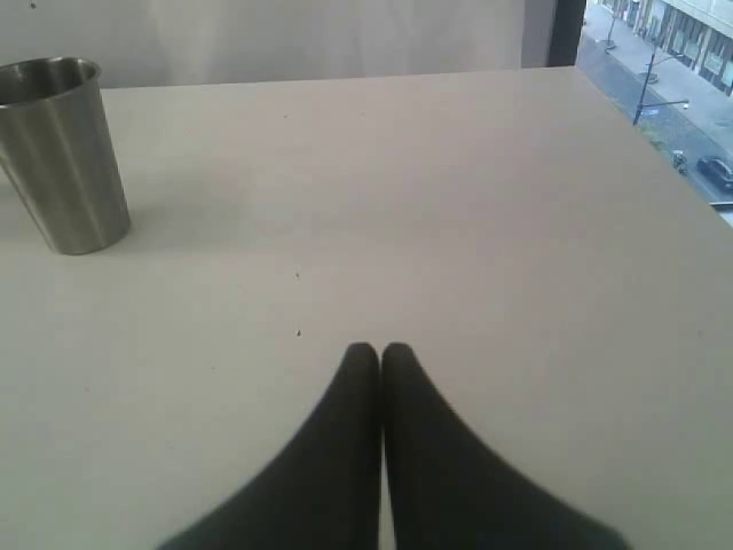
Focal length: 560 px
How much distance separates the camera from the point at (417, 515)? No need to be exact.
Seen from the camera, the point at (417, 515) lies at a depth of 0.06 meters.
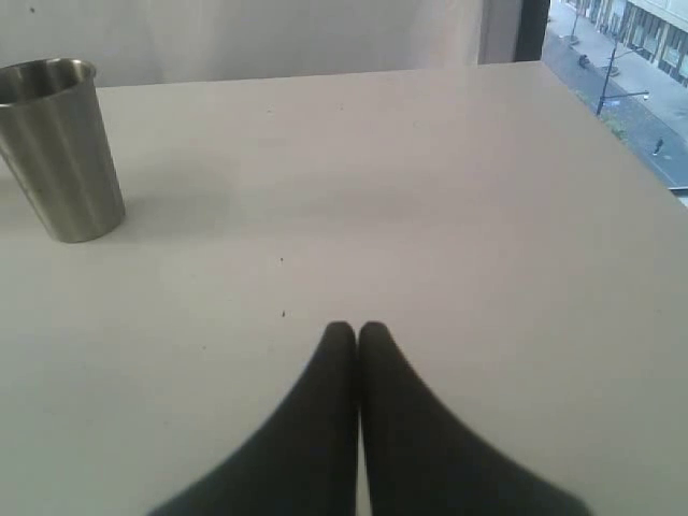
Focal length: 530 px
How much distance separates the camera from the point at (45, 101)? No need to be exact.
Seen from the camera, the point at (45, 101) lies at a depth of 0.36 meters.
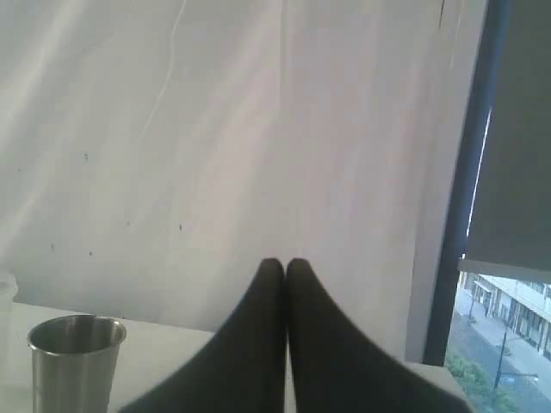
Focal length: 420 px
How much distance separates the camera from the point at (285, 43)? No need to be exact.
Seen from the camera, the point at (285, 43) lies at a depth of 0.78 meters.
